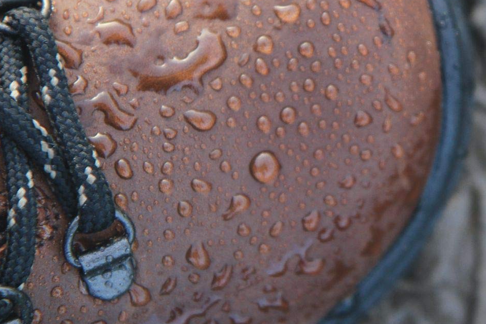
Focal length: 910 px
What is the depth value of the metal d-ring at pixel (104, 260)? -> 0.178 m.
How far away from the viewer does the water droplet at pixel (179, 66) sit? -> 0.187 m.
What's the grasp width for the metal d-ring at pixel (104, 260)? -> 0.013 m.
